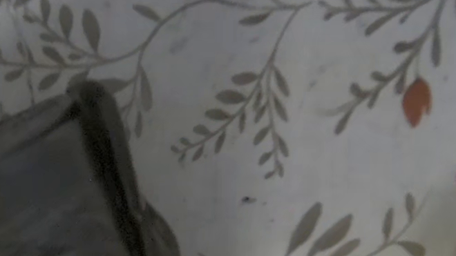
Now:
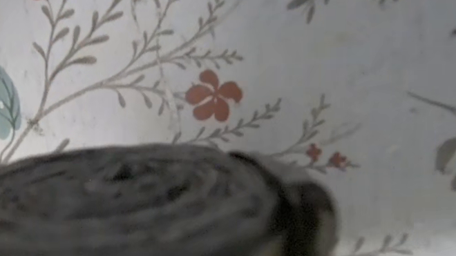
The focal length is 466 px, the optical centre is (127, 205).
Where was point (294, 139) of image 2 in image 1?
out of view
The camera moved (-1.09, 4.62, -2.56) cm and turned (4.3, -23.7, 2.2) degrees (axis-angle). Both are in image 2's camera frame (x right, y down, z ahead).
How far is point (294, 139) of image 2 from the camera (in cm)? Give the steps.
Same point in image 1: out of view, so can't triangulate
Estimated depth: about 13.3 cm
